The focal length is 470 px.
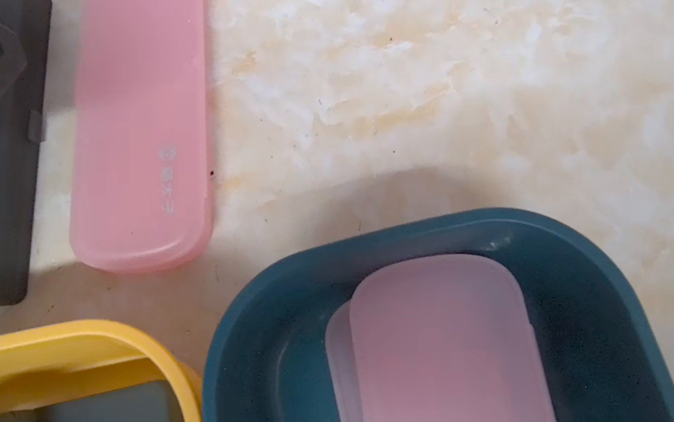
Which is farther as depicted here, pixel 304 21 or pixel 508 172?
pixel 304 21

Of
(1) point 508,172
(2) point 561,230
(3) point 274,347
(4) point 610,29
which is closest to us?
(2) point 561,230

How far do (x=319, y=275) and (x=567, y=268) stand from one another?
103 mm

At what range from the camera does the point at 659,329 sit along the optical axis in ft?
0.797

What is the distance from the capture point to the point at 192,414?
0.567 ft

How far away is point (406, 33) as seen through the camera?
0.301 m

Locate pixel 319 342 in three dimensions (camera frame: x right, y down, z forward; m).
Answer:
(-0.009, 0.064, 0.239)

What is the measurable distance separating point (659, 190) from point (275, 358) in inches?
8.76

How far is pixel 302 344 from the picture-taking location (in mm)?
238

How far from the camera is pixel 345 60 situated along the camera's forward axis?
29.7 centimetres

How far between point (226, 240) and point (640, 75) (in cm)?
25.7

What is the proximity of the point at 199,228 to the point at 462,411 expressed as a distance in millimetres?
154

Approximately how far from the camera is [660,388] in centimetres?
17.3

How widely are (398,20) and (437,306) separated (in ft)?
0.589

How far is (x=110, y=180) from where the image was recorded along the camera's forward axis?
260mm

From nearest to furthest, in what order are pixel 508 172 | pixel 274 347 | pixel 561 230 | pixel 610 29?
pixel 561 230 < pixel 274 347 < pixel 508 172 < pixel 610 29

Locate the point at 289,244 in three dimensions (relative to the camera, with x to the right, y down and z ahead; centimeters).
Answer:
(-2.7, 1.8, 26.1)

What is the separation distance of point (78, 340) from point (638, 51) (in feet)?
1.094

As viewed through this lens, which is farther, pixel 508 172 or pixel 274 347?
pixel 508 172

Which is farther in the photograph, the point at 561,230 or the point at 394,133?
the point at 394,133

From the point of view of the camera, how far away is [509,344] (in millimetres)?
205

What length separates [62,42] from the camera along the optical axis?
310 millimetres

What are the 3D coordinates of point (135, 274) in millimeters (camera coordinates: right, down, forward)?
(-114, 34, 257)
